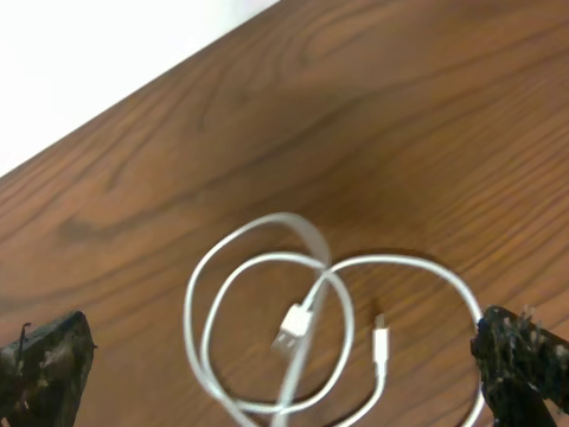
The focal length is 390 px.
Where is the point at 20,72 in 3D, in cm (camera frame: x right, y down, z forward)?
(-16.0, -8.5, 22.7)

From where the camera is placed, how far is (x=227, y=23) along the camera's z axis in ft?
0.926

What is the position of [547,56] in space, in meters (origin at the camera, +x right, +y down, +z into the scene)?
(0.166, -0.100, 0.244)

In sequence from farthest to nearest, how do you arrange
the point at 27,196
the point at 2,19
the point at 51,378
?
the point at 27,196 > the point at 2,19 > the point at 51,378

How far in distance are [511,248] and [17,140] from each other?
1.066 feet

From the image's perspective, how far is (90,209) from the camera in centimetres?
26.5

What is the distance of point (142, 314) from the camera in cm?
23.7

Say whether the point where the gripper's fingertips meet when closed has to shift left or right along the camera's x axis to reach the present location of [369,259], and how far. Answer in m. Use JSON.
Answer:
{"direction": "right", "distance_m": 0.051}

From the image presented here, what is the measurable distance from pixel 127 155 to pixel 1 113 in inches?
3.14

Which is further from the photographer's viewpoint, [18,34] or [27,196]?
[27,196]

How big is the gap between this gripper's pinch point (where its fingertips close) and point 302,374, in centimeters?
13.0

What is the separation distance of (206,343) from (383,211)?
130mm

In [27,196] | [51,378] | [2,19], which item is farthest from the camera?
[27,196]

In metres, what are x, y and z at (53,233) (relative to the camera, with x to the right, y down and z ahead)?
(-0.161, 0.014, 0.263)

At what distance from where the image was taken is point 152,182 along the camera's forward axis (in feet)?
0.864

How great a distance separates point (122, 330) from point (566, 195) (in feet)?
0.892

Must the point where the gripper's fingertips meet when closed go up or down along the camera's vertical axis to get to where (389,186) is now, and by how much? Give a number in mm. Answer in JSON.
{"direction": "up", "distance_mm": 51}

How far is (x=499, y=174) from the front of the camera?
0.227 metres

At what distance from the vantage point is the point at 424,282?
0.216 meters

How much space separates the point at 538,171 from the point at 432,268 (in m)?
0.085

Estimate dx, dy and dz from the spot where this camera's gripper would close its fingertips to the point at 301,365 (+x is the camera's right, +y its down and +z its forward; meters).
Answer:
(0.012, 0.050, 0.119)

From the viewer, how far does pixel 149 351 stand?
0.752ft

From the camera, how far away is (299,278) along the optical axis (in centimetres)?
22.8

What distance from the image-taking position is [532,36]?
0.250 m

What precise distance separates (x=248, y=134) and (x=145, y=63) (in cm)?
9.2
